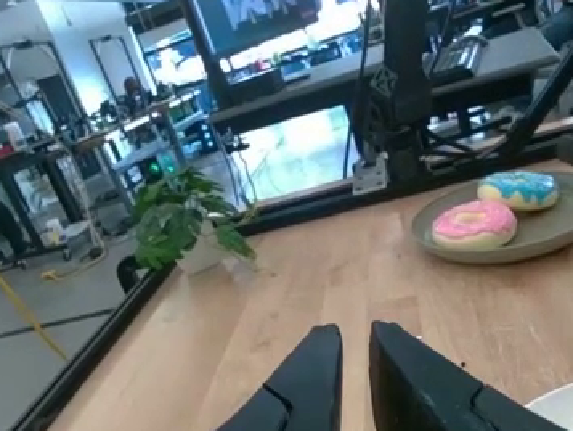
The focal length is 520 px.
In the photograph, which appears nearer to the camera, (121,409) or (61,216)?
(121,409)

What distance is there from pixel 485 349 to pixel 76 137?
3888 mm

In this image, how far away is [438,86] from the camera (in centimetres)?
96.7

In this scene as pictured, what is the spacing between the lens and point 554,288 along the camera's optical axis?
0.392m

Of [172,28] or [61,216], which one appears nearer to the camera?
[61,216]

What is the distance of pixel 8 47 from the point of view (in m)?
4.164

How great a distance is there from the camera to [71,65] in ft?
13.849

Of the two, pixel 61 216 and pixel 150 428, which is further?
pixel 61 216

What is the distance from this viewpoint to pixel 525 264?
1.434 ft

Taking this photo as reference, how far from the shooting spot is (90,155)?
3771 mm

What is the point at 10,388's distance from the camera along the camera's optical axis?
2.161 m

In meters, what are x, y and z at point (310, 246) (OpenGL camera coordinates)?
(0.030, -0.039, -0.630)

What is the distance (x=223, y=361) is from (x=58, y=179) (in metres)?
3.603

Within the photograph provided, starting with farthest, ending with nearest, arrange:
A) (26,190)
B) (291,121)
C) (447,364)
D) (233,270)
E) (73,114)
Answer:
(73,114) → (26,190) → (291,121) → (233,270) → (447,364)

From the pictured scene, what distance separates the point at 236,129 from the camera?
1.146 metres

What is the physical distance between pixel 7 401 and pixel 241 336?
2016 mm

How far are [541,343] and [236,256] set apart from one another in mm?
398

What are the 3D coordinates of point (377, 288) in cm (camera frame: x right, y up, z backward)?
(8.6, -6.9, -48.2)

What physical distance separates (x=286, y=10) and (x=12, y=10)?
12.234 ft

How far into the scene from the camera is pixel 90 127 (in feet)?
13.235

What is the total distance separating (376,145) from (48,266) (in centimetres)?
345.5

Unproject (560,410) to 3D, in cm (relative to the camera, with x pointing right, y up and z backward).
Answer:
(14.9, -10.6, -27.1)

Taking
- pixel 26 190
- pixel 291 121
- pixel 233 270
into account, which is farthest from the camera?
pixel 26 190
